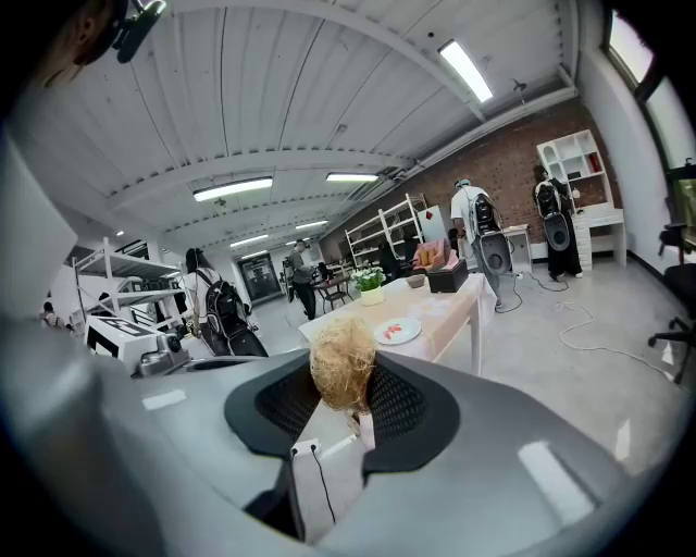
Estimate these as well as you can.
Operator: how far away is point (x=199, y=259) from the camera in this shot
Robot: Point (x=199, y=259) sits about 109.4 centimeters away.
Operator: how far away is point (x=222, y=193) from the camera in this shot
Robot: Point (x=222, y=193) sits about 193.2 centimeters away.
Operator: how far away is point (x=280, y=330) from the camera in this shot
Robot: Point (x=280, y=330) sits about 322.5 centimeters away.
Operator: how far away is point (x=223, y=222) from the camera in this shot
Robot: Point (x=223, y=222) sits about 342.3 centimeters away.
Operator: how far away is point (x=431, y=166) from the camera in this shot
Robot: Point (x=431, y=166) sits about 321.8 centimeters away.
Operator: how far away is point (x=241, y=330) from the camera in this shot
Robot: Point (x=241, y=330) sits about 123.3 centimeters away.
